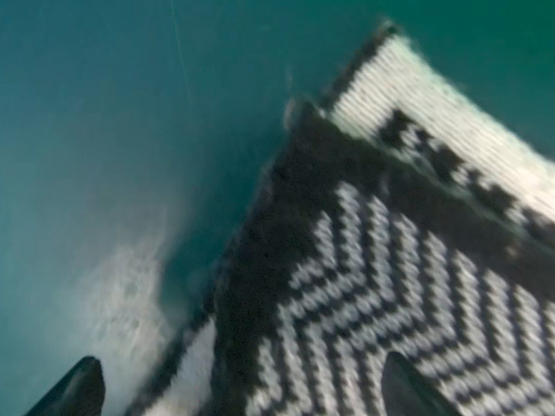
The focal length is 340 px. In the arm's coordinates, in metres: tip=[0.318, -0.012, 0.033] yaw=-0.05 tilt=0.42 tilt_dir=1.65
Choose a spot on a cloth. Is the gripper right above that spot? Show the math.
Cloth: pixel (420, 241)
Where the gripper would land: (244, 310)
Gap right in the picture ≈ 0.057 m
Gap up in the picture ≈ 0.025 m
Picture right, in the arm's axes = (cos(yaw), sin(yaw)) = (cos(-0.05), sin(-0.05)) = (0.999, -0.050)
Picture up, in the arm's axes = (-sin(yaw), cos(yaw)) = (0.050, 0.999)
Move = gap right · picture right + gap up · picture up = 0.057 · (0.999, -0.050) + 0.025 · (0.050, 0.999) = (0.058, 0.022) m
Target = tip + move = (0.318, -0.012) + (0.058, 0.022) = (0.376, 0.010) m
Distance to move = √(0.058² + 0.022²) = 0.062 m
Lined up (within 0.02 m)? 0.062 ≥ 0.02, so no
